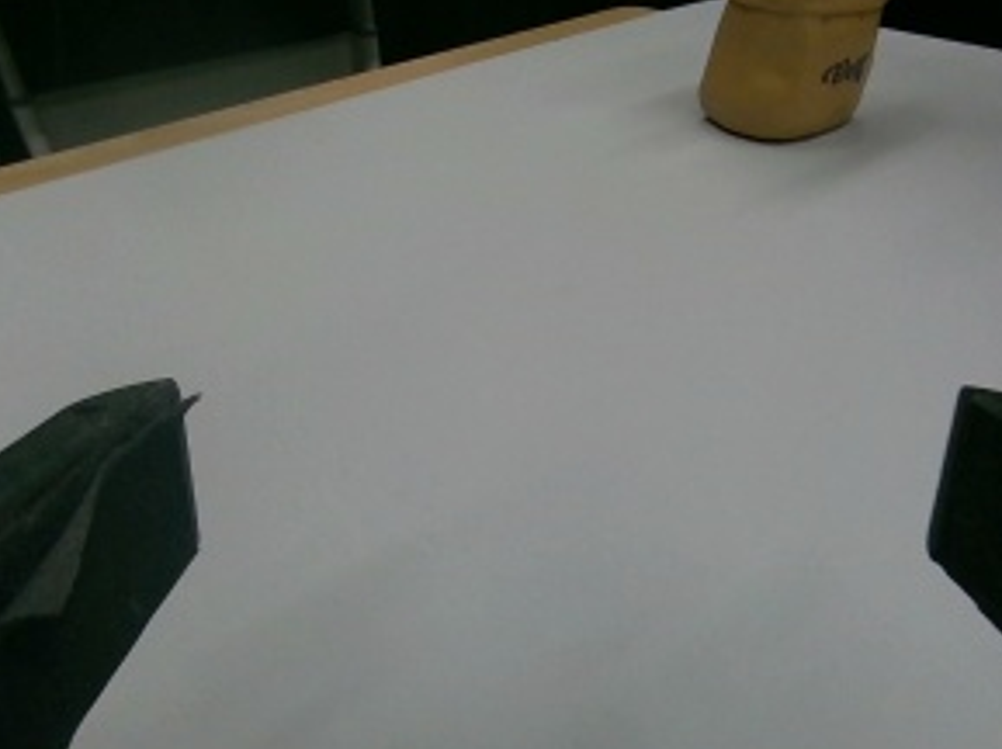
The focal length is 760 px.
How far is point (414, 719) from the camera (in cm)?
15.1
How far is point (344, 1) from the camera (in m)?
1.672
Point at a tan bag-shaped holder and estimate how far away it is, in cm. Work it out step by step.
Location: (788, 67)
Endpoints: (722, 19), (872, 60)
Size in pixels = sqrt((872 - 722)**2 + (60 - 19)**2) = 156 px
True size ~ 7.6 cm
Depth = focal length * true size / size in pixels = 760 * 7.6 / 156 = 37.0 cm
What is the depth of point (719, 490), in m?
0.198
